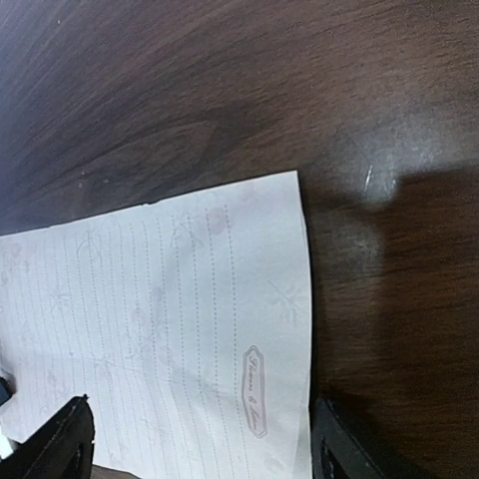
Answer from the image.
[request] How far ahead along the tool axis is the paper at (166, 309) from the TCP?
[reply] It's 4.4 centimetres.
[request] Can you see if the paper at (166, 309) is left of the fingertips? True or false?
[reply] true
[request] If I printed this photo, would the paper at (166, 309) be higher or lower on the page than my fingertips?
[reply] In the photo, the paper at (166, 309) appears higher than the fingertips.
